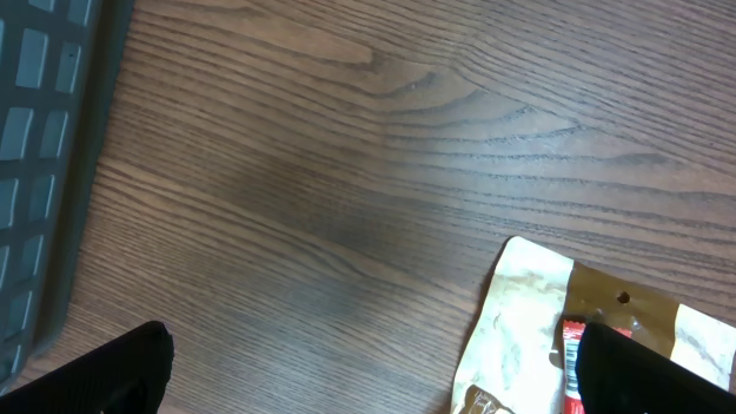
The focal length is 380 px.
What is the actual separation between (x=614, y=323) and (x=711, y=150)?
0.118 meters

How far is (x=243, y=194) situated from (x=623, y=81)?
245 millimetres

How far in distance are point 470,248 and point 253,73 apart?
17.8 centimetres

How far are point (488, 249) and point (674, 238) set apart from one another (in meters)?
0.113

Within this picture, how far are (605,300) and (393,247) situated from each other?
13.5cm

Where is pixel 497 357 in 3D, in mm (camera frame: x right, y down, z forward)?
(85, 99, 250)

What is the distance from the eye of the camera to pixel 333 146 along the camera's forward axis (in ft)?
0.805

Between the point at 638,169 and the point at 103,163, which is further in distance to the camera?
the point at 103,163

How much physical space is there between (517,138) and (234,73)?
0.183 meters

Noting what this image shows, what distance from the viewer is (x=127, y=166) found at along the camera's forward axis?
0.858 ft

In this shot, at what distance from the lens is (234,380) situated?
276 mm

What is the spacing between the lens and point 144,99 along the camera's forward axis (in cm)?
25.4

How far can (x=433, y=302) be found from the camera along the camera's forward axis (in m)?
0.253

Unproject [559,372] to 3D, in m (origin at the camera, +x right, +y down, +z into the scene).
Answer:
(0.123, 0.106, 0.243)

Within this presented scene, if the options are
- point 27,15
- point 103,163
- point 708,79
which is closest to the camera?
point 27,15

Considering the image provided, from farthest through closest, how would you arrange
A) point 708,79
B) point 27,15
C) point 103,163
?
1. point 103,163
2. point 708,79
3. point 27,15

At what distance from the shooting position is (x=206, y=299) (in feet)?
0.884

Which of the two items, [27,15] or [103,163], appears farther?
[103,163]

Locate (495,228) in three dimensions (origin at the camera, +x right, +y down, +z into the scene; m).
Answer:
(0.081, 0.013, 0.242)

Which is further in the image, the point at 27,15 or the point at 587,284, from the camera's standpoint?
the point at 587,284

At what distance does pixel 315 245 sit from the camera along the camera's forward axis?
10.07 inches

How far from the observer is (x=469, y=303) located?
250 millimetres

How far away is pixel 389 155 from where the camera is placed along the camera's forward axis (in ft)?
0.795
